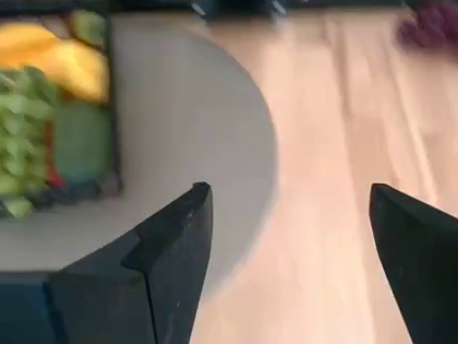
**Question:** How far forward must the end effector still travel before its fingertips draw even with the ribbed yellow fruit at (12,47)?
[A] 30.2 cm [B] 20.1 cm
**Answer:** A

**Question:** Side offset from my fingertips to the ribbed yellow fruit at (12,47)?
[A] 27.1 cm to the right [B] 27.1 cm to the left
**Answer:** B

